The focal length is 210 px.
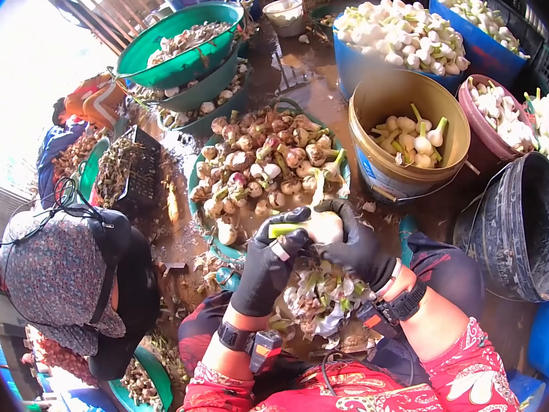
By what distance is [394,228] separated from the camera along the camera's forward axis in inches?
24.87

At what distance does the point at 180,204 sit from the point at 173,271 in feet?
1.007

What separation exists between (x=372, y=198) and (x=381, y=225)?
0.328ft

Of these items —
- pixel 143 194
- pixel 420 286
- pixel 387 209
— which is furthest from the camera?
pixel 143 194

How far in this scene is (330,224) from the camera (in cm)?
27.2

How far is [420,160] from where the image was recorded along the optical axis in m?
0.483

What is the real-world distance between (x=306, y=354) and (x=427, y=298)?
0.571m

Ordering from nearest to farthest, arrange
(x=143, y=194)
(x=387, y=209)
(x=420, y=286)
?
(x=420, y=286)
(x=387, y=209)
(x=143, y=194)

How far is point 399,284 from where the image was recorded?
222 millimetres

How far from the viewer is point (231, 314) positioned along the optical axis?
259 mm

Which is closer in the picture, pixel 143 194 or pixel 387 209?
pixel 387 209

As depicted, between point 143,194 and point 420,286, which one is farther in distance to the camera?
point 143,194

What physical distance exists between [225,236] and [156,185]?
25.51 inches

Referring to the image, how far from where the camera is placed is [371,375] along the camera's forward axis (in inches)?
9.41

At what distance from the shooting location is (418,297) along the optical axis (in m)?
0.205

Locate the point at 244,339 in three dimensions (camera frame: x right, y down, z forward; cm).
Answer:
(-4.2, 18.1, 24.6)

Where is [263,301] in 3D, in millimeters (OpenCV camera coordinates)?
(-16, 123, 253)

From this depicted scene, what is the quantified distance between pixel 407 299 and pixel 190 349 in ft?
1.124

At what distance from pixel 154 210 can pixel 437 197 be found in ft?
4.096

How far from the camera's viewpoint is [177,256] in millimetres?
833

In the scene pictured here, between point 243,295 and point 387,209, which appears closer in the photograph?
point 243,295

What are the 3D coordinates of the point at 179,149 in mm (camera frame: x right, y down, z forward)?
(-514, -308, 1032)

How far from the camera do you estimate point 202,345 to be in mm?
282
